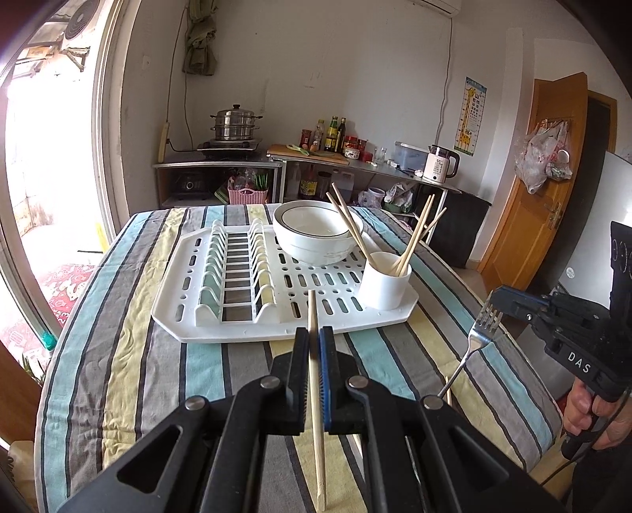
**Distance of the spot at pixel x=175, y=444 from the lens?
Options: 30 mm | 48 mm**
48 mm

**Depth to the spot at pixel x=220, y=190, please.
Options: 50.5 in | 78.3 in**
50.5 in

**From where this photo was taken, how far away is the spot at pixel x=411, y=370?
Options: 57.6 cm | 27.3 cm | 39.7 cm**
27.3 cm

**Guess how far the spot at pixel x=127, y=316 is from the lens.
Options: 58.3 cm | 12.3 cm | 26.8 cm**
26.8 cm

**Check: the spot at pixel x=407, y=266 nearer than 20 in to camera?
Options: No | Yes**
Yes

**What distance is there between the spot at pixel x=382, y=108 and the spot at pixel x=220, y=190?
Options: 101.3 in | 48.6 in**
48.6 in

